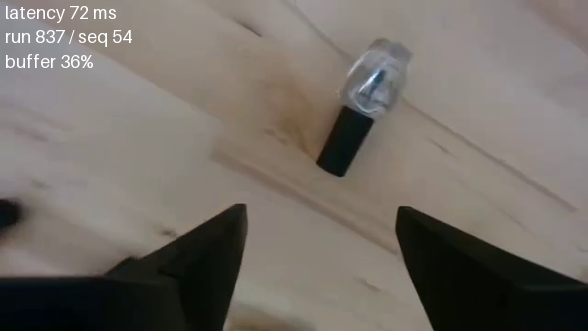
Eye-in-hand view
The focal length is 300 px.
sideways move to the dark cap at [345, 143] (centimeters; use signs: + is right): 1.5
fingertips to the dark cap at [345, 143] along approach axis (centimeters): 4.6
